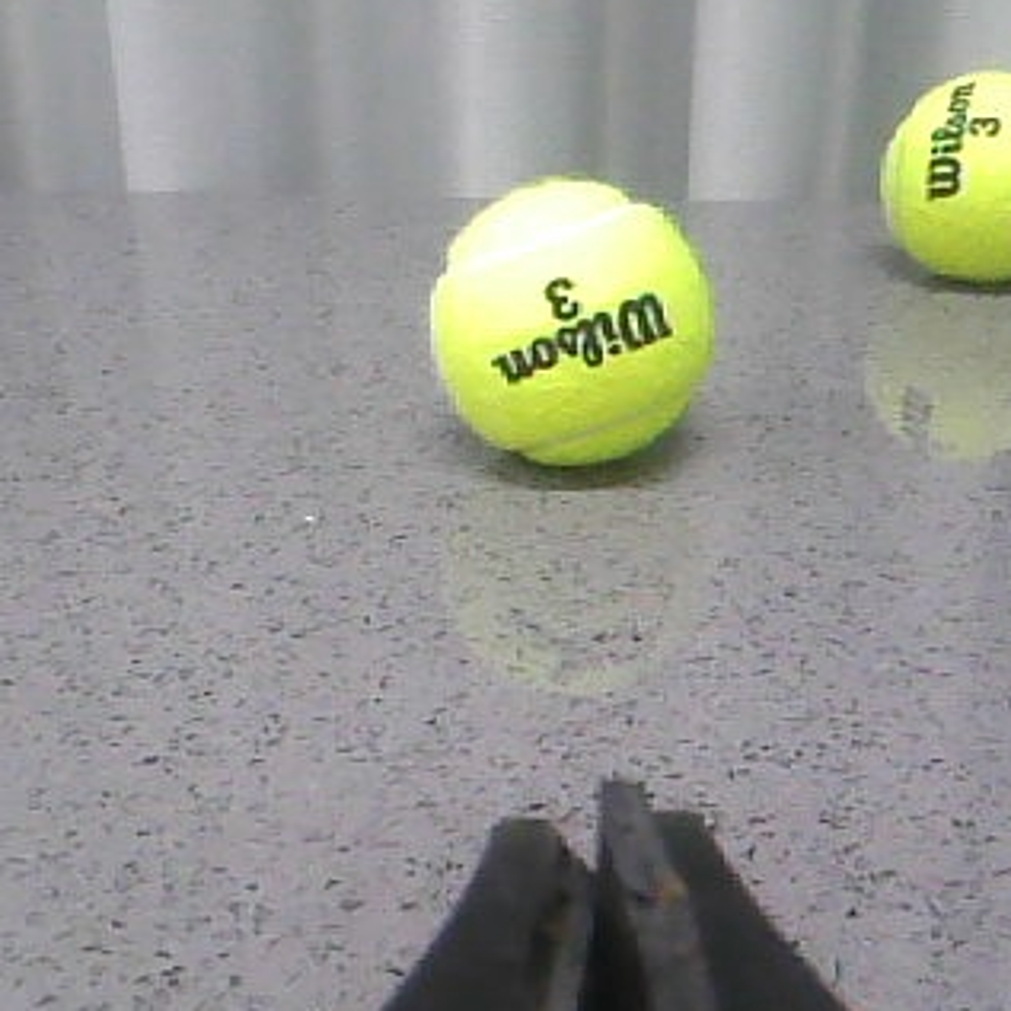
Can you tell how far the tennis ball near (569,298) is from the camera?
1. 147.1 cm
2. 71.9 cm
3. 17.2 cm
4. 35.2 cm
4. 35.2 cm

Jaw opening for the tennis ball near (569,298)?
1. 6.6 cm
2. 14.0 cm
1. 6.6 cm

